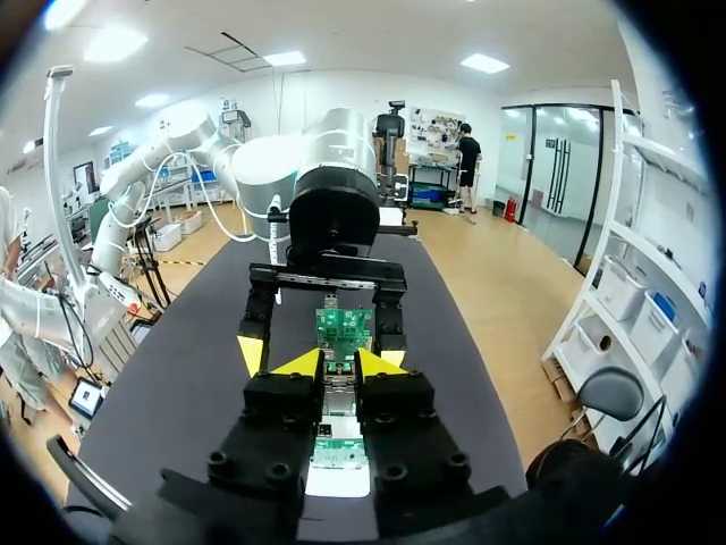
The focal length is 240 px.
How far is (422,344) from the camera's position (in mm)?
405

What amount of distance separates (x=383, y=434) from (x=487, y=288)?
2.12 meters

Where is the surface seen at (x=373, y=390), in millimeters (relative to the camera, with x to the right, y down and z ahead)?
(10, 48, 84)

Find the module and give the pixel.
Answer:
[338,397]

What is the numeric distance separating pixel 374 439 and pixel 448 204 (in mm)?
4083

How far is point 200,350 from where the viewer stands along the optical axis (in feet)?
1.20

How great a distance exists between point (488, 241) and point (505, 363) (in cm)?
197.8

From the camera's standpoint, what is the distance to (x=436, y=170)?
3703 mm

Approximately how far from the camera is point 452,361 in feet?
1.19

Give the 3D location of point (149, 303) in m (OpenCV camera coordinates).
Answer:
(-1.720, 0.331, 1.514)

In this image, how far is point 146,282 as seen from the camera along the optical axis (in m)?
1.78

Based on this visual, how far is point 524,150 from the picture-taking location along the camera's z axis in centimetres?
299.5

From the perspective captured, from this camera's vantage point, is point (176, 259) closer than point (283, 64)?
Yes

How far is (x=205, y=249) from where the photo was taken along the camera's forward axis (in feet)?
8.04

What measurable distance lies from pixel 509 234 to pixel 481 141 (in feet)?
6.26

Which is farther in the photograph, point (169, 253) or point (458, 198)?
point (458, 198)

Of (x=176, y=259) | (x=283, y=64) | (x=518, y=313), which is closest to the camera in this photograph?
(x=518, y=313)

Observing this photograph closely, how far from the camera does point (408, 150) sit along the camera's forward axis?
3651 mm
